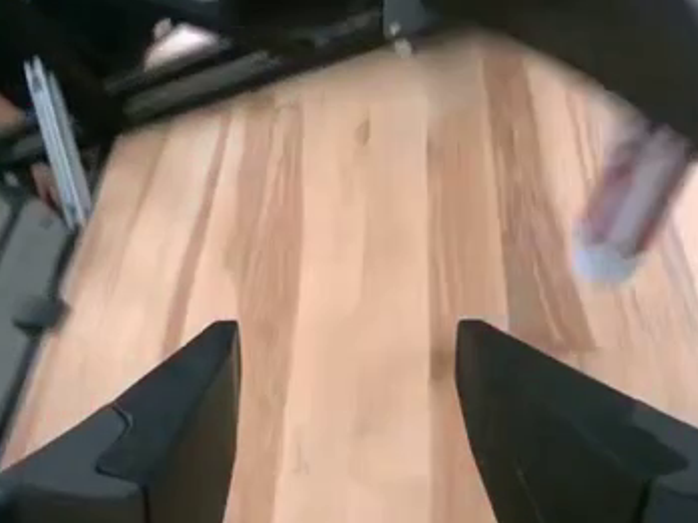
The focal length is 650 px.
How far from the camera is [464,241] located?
1.291 ft

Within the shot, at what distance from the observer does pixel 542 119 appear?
42.0 centimetres

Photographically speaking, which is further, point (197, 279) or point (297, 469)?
point (197, 279)

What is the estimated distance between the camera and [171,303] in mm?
467

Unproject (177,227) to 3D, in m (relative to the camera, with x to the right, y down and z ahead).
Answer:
(-0.138, -0.027, 0.512)

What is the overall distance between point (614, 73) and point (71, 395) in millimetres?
435

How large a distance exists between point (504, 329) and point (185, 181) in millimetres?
308

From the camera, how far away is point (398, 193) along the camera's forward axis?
1.428 ft

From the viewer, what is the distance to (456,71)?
1.569 ft

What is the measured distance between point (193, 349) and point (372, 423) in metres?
0.273

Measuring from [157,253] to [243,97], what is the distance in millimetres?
169

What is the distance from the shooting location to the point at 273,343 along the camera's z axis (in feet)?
1.344

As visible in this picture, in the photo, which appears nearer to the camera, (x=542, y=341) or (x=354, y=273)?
(x=542, y=341)

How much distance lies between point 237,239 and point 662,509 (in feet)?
1.410

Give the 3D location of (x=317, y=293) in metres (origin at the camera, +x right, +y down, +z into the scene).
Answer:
(-0.021, 0.020, 0.417)

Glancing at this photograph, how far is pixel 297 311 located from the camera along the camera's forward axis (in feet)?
1.360

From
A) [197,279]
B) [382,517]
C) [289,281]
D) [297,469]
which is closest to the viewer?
[382,517]

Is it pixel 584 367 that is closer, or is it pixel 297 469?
pixel 584 367

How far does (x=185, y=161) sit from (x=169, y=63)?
137mm

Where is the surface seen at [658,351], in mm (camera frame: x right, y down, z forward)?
(142, 41, 317)

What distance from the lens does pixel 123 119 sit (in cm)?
61.6

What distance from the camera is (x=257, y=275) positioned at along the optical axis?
446 mm

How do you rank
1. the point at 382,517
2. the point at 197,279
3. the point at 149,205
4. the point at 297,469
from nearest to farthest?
the point at 382,517 < the point at 297,469 < the point at 197,279 < the point at 149,205
